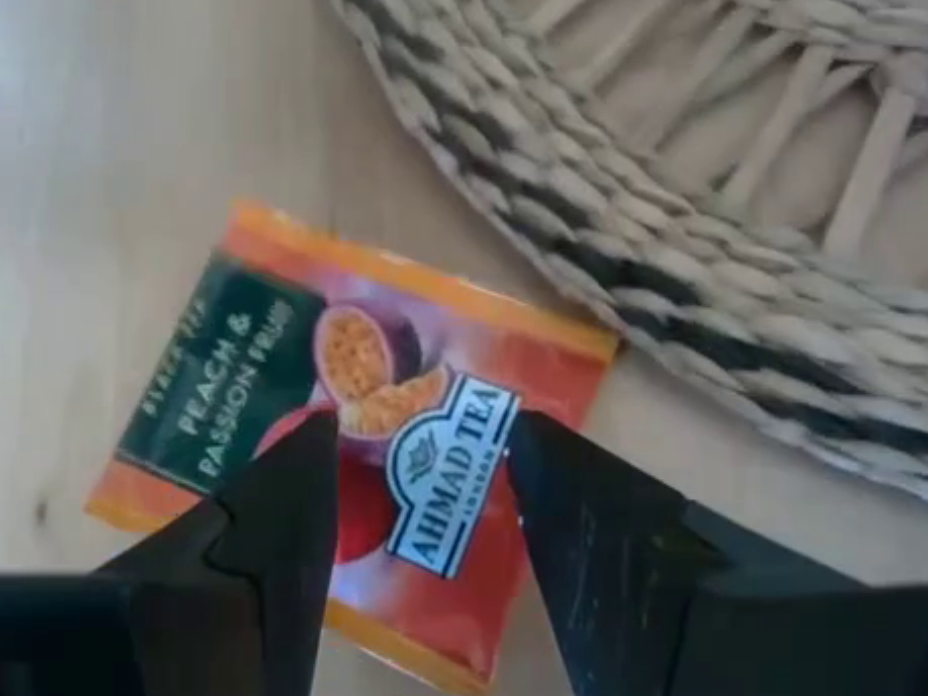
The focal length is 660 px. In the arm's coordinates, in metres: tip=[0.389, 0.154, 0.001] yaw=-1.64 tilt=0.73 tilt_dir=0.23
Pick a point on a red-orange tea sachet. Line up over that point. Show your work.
Red-orange tea sachet: at (352, 417)
Where the gripper would land: (449, 469)
Error right in the image ≈ -0.019 m
Error up in the image ≈ 0.011 m
Image right, in the arm's axes = (cos(yaw), sin(yaw)) = (cos(-1.64), sin(-1.64)) = (-0.069, -0.998)
Image up, in the arm's axes = (-sin(yaw), cos(yaw)) = (0.998, -0.069)
Move = error right × image right + error up × image up = -0.019 × (-0.069, -0.998) + 0.011 × (0.998, -0.069) = (0.012, 0.018) m
Target = tip + move = (0.389, 0.154) + (0.012, 0.018) = (0.401, 0.172) m
Length of the move = √(0.012² + 0.018²) = 0.022 m
Lined up to begin with (within 0.02 m)? 0.022 ≥ 0.02, so no
